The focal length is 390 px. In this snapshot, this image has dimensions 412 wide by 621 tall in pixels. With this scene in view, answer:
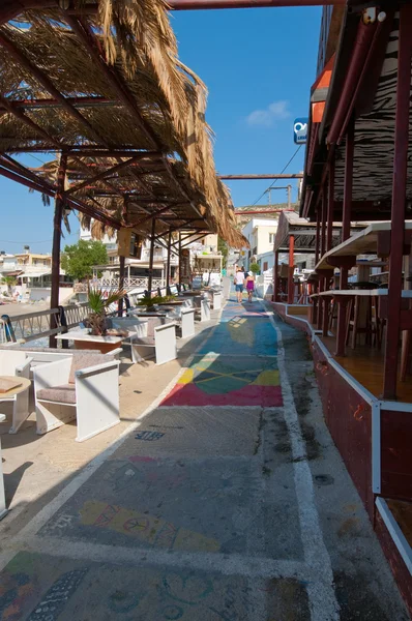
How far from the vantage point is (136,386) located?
613 cm

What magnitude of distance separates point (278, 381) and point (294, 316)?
554cm

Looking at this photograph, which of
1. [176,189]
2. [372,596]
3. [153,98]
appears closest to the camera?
[372,596]

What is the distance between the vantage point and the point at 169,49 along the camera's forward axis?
162 inches

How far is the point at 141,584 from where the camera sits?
2.14m

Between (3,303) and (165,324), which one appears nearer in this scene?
(165,324)

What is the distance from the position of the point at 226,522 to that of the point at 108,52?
397 centimetres

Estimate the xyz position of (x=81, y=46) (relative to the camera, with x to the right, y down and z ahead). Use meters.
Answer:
(-1.39, -2.94, 4.36)

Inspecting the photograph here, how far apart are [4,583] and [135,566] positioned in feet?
2.33

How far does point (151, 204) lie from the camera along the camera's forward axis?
39.4 ft

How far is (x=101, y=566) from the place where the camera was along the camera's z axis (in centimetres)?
228

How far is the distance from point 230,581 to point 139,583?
499 millimetres

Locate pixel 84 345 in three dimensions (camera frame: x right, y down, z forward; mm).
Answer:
(-2060, 587, 6641)

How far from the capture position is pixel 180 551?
2.40 meters

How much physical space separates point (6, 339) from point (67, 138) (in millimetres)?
3592

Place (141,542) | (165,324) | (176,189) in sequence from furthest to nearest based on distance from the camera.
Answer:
(176,189) > (165,324) > (141,542)

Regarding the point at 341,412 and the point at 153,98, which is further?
the point at 153,98

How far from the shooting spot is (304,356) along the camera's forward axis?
746 cm

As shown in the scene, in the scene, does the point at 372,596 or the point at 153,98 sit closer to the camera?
the point at 372,596

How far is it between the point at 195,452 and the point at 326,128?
3785 millimetres

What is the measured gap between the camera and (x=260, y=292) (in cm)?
2458

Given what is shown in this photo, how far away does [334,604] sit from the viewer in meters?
1.97

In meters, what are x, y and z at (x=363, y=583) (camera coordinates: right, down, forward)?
(0.84, 1.45, 2.08)
